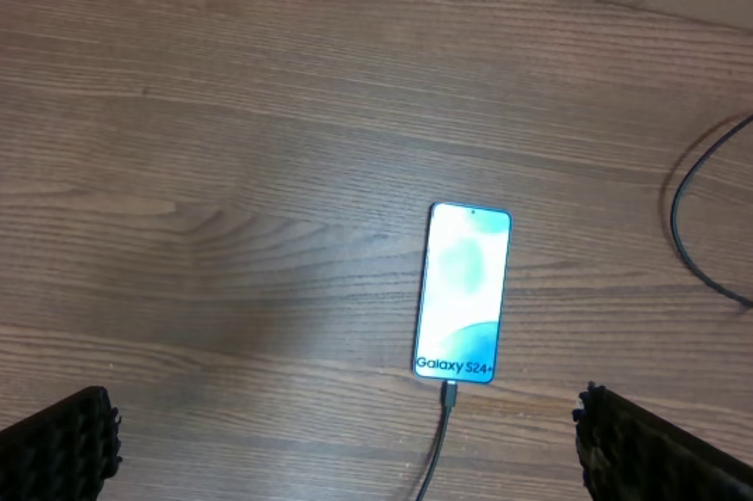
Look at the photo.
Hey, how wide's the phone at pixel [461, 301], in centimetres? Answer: Around 7.5 cm.
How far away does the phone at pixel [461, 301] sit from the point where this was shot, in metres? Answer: Around 0.410 m.
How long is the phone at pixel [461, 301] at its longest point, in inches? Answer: Around 6.2 in.
